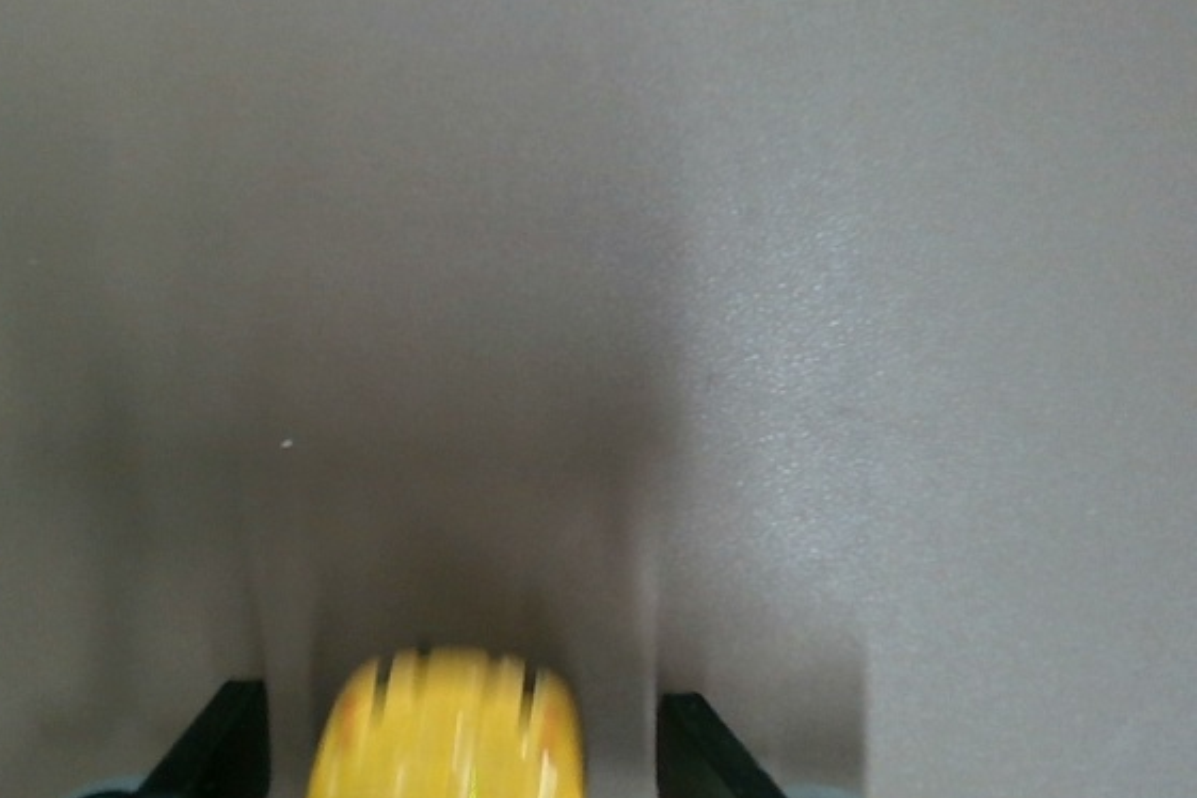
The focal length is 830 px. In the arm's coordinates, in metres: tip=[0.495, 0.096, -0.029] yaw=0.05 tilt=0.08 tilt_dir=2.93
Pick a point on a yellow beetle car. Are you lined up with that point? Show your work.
Yellow beetle car: at (444, 792)
Spot straight below the gripper: (468, 708)
Error right in the image ≈ 0.003 m
Error up in the image ≈ 0.010 m, after correcting for the viewing angle (in raw pixels, the point is below the landing spot)
Image right, in the arm's axes = (cos(yaw), sin(yaw)) = (cos(0.05), sin(0.05)) = (0.999, 0.050)
Image up, in the arm's axes = (-sin(yaw), cos(yaw)) = (-0.050, 0.999)
Move = error right × image right + error up × image up = 0.003 × (0.999, 0.050) + 0.010 × (-0.050, 0.999) = (0.002, 0.010) m
Target = tip + move = (0.495, 0.096) + (0.002, 0.010) = (0.497, 0.106) m
Length of the move = √(0.002² + 0.010²) = 0.010 m
Lined up (within 0.02 m)? 0.010 < 0.02, so yes
